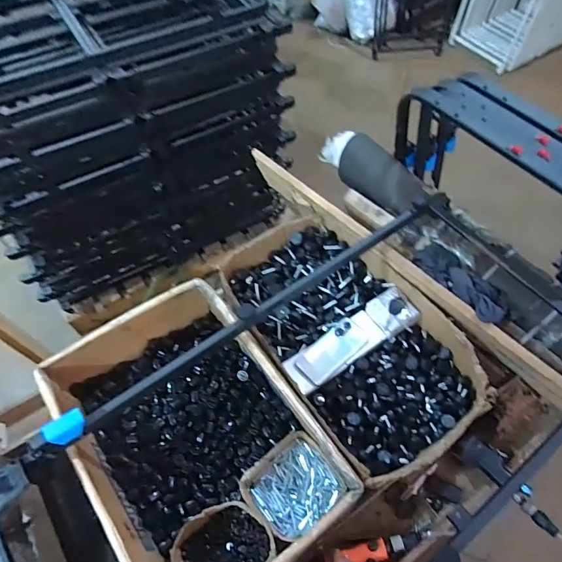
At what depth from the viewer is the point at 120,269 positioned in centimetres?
175.8

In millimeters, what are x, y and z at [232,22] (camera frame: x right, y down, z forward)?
(-131, -753, 1289)

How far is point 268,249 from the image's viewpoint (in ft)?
3.197

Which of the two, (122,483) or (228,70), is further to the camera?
(228,70)

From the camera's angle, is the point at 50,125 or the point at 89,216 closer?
the point at 50,125

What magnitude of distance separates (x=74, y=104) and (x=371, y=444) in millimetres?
1170

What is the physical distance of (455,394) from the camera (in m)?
0.733

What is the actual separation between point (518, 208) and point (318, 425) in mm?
1181

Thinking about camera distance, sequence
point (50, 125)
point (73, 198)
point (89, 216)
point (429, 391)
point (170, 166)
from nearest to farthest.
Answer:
point (429, 391), point (50, 125), point (73, 198), point (170, 166), point (89, 216)

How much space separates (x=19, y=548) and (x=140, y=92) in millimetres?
1139

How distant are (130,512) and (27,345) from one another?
78.9 cm

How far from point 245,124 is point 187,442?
1.287 metres

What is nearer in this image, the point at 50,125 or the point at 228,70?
the point at 50,125

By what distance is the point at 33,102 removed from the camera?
3.802ft

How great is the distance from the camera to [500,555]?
1.245 meters

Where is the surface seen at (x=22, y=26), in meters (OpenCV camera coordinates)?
(-0.790, -0.775, 1.414)

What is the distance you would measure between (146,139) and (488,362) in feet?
3.916

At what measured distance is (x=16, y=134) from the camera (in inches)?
46.78

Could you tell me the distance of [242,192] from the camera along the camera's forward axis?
1820 mm

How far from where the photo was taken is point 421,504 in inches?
28.93

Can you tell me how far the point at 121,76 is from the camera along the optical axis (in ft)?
3.880

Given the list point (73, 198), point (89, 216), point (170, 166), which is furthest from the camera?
point (89, 216)

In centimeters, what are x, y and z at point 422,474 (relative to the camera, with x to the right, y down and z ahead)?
(29.2, 39.8, 75.0)
